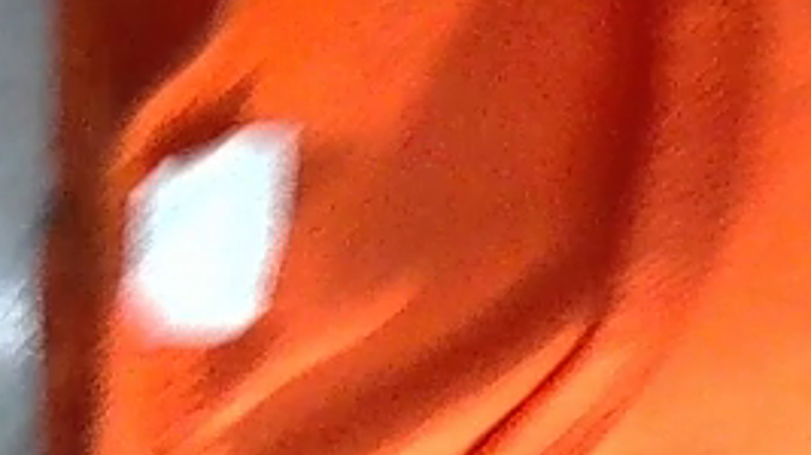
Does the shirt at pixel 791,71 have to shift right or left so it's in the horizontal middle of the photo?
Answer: left
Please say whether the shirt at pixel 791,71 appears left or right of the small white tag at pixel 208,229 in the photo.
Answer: right
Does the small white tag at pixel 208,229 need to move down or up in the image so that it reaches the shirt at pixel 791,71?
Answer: up
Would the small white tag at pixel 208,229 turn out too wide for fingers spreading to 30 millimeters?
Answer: No
